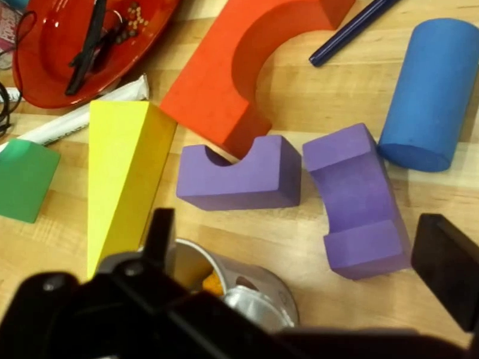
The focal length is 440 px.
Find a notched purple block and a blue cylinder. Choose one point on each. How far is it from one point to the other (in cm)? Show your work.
Notched purple block: pixel (367, 246), depth ≈ 21.9 cm
Blue cylinder: pixel (437, 78), depth ≈ 23.0 cm
Offset across the image ≈ 9.5 cm
Depth offset = 23.0 − 21.9 = 1.1 cm
Straight-line distance = √(offset across the image² + depth offset²) = √(9.5² + 1.1²) = 9.6 cm
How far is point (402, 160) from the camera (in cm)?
24.9
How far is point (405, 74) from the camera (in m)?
0.243
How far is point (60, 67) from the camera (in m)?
0.498
